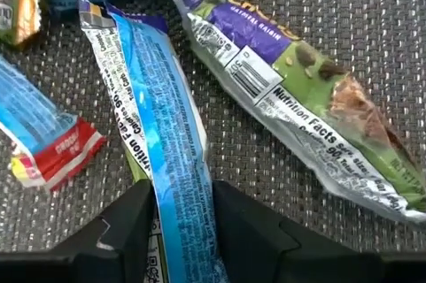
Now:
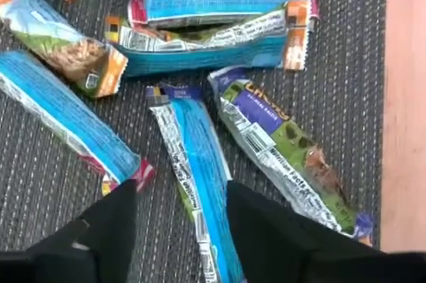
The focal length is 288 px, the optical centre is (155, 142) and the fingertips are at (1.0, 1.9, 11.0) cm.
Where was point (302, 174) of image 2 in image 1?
[329, 122]
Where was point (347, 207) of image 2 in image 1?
[413, 167]
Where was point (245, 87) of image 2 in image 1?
[228, 0]
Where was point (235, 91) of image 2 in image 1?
[211, 4]
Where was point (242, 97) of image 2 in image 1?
[222, 10]
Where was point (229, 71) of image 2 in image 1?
out of view
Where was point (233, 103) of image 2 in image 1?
[208, 21]
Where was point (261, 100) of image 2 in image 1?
[253, 14]
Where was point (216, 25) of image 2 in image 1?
out of view
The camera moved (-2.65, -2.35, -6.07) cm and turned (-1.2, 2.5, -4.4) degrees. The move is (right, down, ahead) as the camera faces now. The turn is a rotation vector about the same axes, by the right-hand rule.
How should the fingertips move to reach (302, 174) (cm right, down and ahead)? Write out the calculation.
Same point in image 1: (329, 122)
Lens distortion: small
Corrected for the turn = (329, 122) rotated by (1.2, -2.5, 4.4) degrees = (314, 129)
Disparity in y = 129 − 174 = -45 px
Pixels from centre = 129 − 142 = -13 px
Depth = (focal length × move down − pixels from centre × move ahead) ÷ disparity = (288 × (-2.35) − (-13) × (-6.07)) ÷ (-45) = (-676.8 − 78.91) ÷ (-45) = -755.71 ÷ (-45) = 16.8 cm
Right of the camera = (x − centre x) × depth ÷ focal length = (302 − 155) × 16.8 ÷ 288 = 8.6 cm
Down from the camera = (y − centre y) × depth ÷ focal length = (174 − 142) × 16.8 ÷ 288 = 1.9 cm
Offset = (right, down, depth) − fingertips = (8.6, 1.9, 16.8) − (1.0, 1.9, 11.0) = (7.6, 0.0, 5.8) cm
Between the fingers? no
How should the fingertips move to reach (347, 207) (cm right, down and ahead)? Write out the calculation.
Same point in image 1: (413, 167)
Lens distortion: small
Corrected for the turn = (413, 167) rotated by (1.2, -2.5, 4.4) degrees = (388, 179)
Disparity in x = 388 − 347 = 41 px
Pixels from centre = 388 − 155 = 233 px
Depth = (focal length × move right − pixels from centre × move ahead) ÷ disparity = (288 × (-2.65) − 233 × (-6.07)) ÷ 41 = (-763.2 − (-1414.31)) ÷ 41 = 651.11 ÷ 41 = 15.9 cm
Right of the camera ≈ 10.8 cm
Down from the camera ≈ 3.6 cm
Offset = (right, down, depth) − fingertips = (10.8, 3.6, 15.9) − (1.0, 1.9, 11.0) = (9.8, 1.7, 4.9) cm
Between the fingers? no
